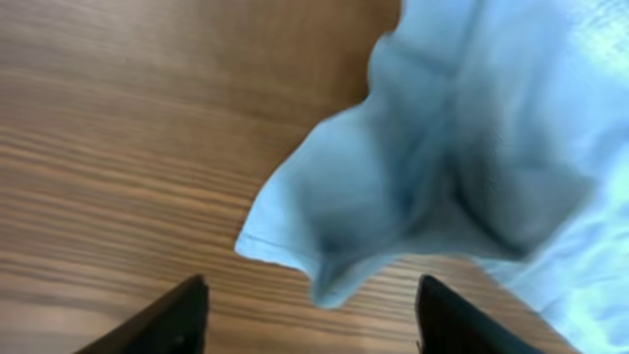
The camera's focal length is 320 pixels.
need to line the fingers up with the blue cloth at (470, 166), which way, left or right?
right
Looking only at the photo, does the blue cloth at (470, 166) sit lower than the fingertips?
no
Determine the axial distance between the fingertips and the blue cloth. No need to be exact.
0.11 metres
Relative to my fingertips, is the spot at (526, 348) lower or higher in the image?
lower
